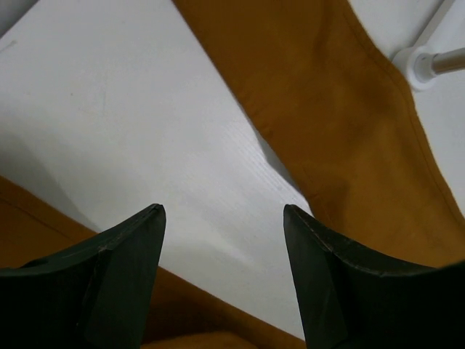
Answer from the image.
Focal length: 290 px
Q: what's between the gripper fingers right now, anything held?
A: Nothing held
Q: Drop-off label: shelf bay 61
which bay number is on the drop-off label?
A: Bay 61
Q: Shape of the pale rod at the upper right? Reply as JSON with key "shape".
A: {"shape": "cylindrical"}
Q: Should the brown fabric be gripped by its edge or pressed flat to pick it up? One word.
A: Edge
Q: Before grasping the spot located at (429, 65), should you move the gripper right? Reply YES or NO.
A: YES
